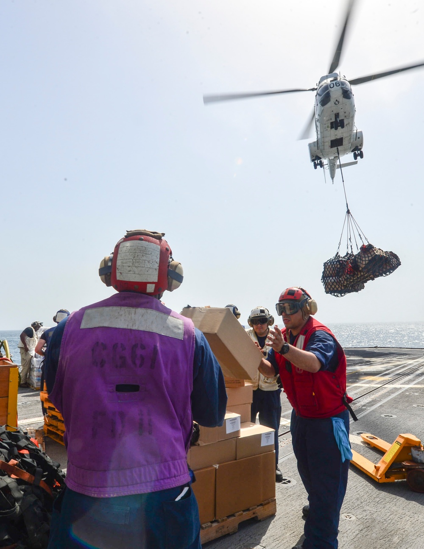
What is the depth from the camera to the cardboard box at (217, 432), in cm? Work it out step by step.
Edges: (199, 433), (240, 422)
True size across the view ~ 40.1 cm
Size in pixels = sqrt((240 - 199)**2 + (433 - 422)**2) = 42 px
Focal length ~ 360 px
Depth = focal length * true size / size in pixels = 360 * 40.1 / 42 = 343.7 cm
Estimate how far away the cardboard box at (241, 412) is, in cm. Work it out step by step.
Edges: (226, 411), (250, 411)
True size across the view ~ 26.3 cm
Size in pixels = 250 - 226 = 24 px
Depth = focal length * true size / size in pixels = 360 * 26.3 / 24 = 394.5 cm
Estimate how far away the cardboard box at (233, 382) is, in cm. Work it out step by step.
Edges: (224, 382), (244, 382)
True size across the view ~ 21.9 cm
Size in pixels = 244 - 224 = 20 px
Depth = focal length * true size / size in pixels = 360 * 21.9 / 20 = 394.2 cm
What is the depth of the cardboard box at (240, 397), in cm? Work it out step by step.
Edges: (227, 398), (252, 393)
True size across the view ~ 27.7 cm
Size in pixels = sqrt((252 - 227)**2 + (398 - 393)**2) = 25 px
Depth = focal length * true size / size in pixels = 360 * 27.7 / 25 = 398.9 cm
